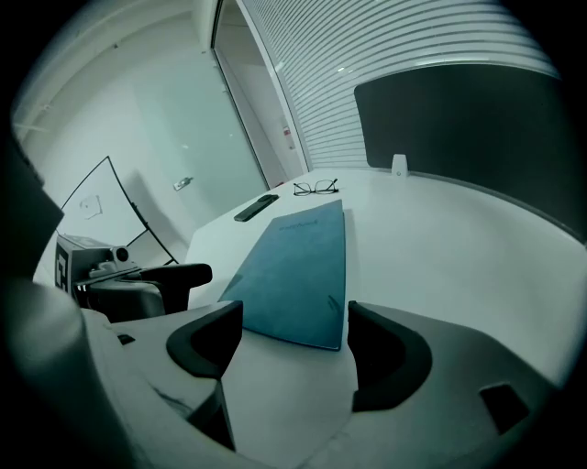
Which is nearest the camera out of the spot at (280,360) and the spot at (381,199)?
the spot at (280,360)
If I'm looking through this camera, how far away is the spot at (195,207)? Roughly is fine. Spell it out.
one thousand two hundred forty-nine millimetres
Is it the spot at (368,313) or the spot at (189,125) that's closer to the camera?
the spot at (368,313)
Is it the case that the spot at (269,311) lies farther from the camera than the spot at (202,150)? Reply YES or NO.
NO
